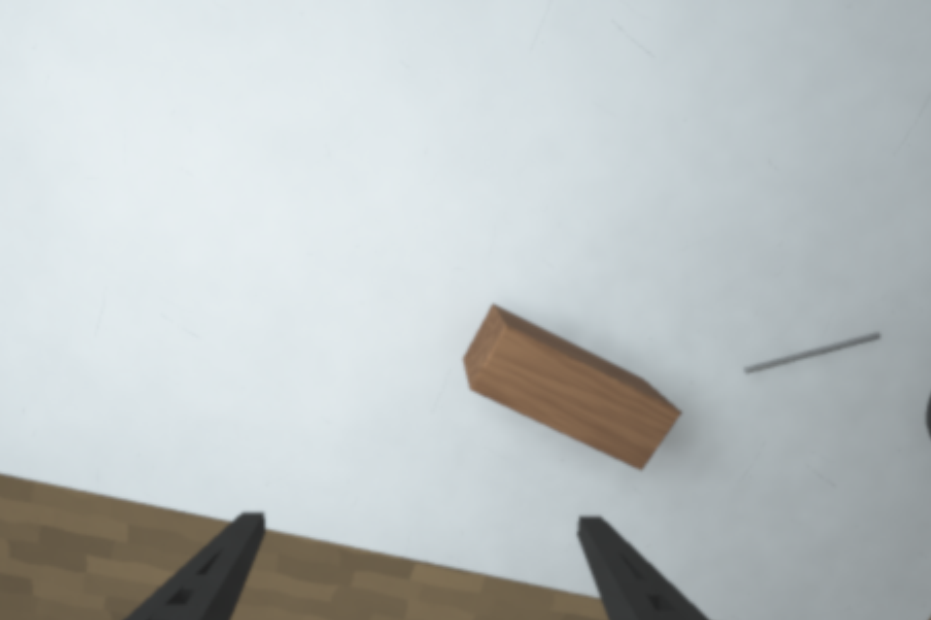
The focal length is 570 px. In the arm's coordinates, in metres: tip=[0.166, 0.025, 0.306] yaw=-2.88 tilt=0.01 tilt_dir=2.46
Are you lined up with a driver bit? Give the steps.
Driver bit: at (812, 353)
Spot straight below the gripper: (421, 292)
Error right in the image ≈ 0.248 m
Error up in the image ≈ -0.036 m
Image right, in the arm's axes = (cos(yaw), sin(yaw)) = (cos(-2.88), sin(-2.88)) = (-0.966, -0.259)
Image up, in the arm's axes = (-sin(yaw), cos(yaw)) = (0.259, -0.966)
Move = error right × image right + error up × image up = 0.248 × (-0.966, -0.259) + (-0.036) × (0.259, -0.966) = (-0.249, -0.029) m
Target = tip + move = (0.166, 0.025) + (-0.249, -0.029) = (-0.083, -0.004) m
Length of the move = √((-0.249)² + (-0.029)²) = 0.251 m
Lined up (within 0.02 m)? 0.251 ≥ 0.02, so no
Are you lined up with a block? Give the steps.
Block: at (567, 388)
Spot straight below the gripper: (421, 292)
Error right in the image ≈ 0.080 m
Error up in the image ≈ -0.041 m
Image right, in the arm's axes = (cos(yaw), sin(yaw)) = (cos(-2.88), sin(-2.88)) = (-0.966, -0.259)
Image up, in the arm's axes = (-sin(yaw), cos(yaw)) = (0.259, -0.966)
Move = error right × image right + error up × image up = 0.080 × (-0.966, -0.259) + (-0.041) × (0.259, -0.966) = (-0.088, 0.019) m
Target = tip + move = (0.166, 0.025) + (-0.088, 0.019) = (0.078, 0.044) m
Length of the move = √((-0.088)² + 0.019²) = 0.090 m
Lined up (within 0.02 m)? 0.090 ≥ 0.02, so no
